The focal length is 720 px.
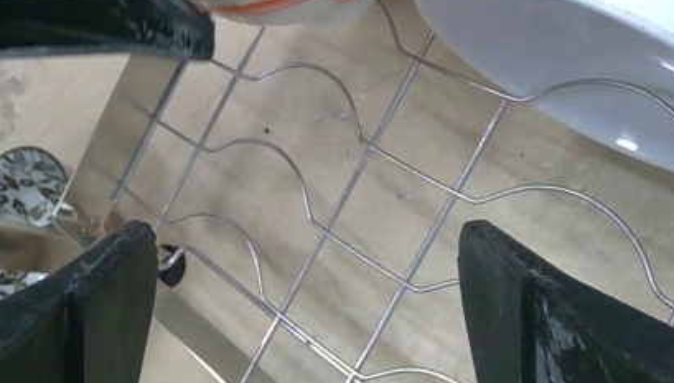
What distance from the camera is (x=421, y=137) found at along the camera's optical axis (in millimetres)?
322

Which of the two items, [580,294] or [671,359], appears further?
[580,294]

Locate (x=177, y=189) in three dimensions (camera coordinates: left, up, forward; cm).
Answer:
(8.9, 0.2, 39.6)

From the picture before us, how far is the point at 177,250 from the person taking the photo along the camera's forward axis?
1.270 feet

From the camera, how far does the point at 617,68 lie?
198mm

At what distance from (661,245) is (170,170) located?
25.8 cm

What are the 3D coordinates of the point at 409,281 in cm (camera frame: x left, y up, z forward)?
(-3.1, -3.8, 31.2)

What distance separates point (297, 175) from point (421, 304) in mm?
91

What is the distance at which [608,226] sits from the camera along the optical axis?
273 millimetres

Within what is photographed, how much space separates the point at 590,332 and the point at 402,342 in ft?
0.738

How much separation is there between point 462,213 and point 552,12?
129 mm

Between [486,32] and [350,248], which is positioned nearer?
[486,32]

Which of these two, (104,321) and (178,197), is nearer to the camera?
(104,321)

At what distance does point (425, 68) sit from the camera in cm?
32.7

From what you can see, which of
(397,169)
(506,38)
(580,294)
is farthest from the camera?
(397,169)

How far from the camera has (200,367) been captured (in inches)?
14.36

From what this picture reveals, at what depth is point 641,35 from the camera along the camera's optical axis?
17.3 centimetres

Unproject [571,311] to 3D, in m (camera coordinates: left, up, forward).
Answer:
(-0.031, -0.016, 0.096)

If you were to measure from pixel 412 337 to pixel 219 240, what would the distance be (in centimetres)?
12.1

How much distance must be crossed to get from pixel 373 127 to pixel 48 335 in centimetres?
25.8

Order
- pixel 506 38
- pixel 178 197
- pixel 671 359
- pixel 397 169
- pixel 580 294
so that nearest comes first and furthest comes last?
pixel 671 359, pixel 580 294, pixel 506 38, pixel 397 169, pixel 178 197

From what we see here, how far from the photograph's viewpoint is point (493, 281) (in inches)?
4.86

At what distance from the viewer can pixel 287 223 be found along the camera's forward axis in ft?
1.159
